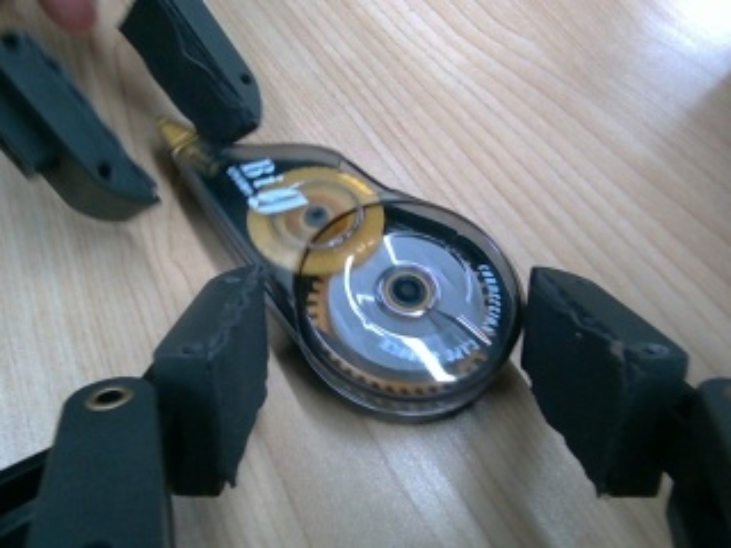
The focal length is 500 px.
> Please verify whether the lens is less than 200 millimeters from the dispenser at 387,297.
Yes.
> Compare pixel 133,514 with pixel 439,366: which one is closer to the camera? Tell me briefly.
The closer one is pixel 133,514.
> Is pixel 229,140 farther from the camera than pixel 295,227, or is it the other way around? Tell me briefly.
Pixel 229,140 is deeper.
